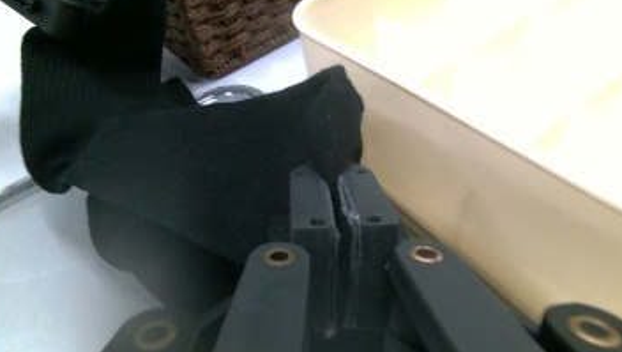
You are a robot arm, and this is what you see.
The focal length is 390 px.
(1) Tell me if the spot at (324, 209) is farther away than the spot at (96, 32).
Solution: No
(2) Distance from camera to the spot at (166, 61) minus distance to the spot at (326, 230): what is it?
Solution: Approximately 23.0 centimetres
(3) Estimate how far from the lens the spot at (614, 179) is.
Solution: Approximately 19.1 centimetres
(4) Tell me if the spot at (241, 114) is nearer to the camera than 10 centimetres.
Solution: No
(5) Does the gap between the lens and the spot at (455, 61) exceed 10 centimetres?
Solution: Yes
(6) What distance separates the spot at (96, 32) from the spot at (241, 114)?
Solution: Approximately 11.0 centimetres
